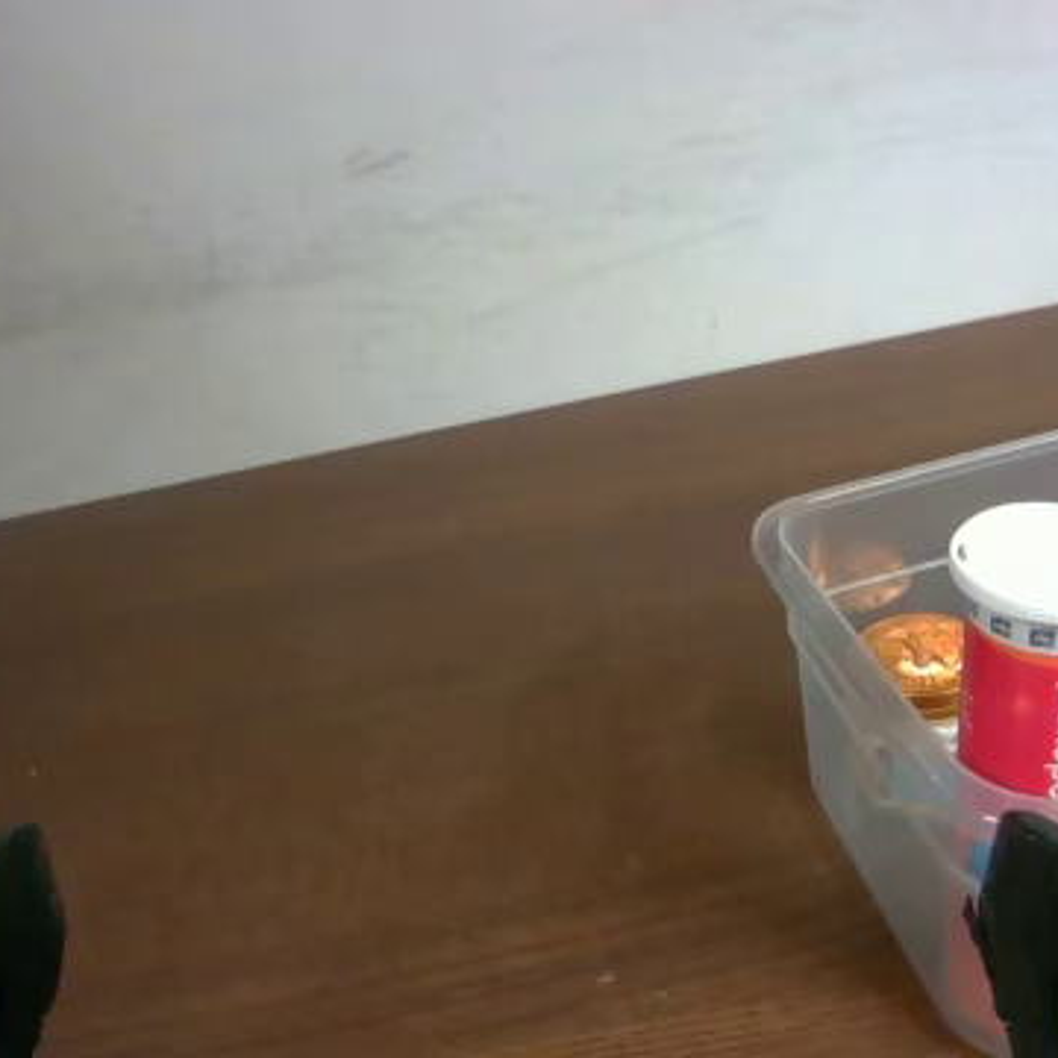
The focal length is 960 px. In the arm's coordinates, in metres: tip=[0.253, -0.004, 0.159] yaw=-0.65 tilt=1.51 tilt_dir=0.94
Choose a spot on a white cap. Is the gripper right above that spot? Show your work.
White cap: at (1050, 559)
Going straight down, the gripper lands: below the image
Offset right in the image ≈ 0.092 m
Offset up in the image ≈ 0.082 m
Image right, in the arm's axes = (cos(yaw), sin(yaw)) = (cos(-0.65), sin(-0.65)) = (0.796, -0.605)
Image up, in the arm's axes = (-sin(yaw), cos(yaw)) = (0.605, 0.796)
Move = offset right × image right + offset up × image up = 0.092 × (0.796, -0.605) + 0.082 × (0.605, 0.796) = (0.123, 0.010) m
Goal = tip + move = (0.253, -0.004) + (0.123, 0.010) = (0.376, 0.006) m
Distance to move = √(0.123² + 0.010²) = 0.123 m
Lined up (within 0.02 m)? 0.123 ≥ 0.02, so no
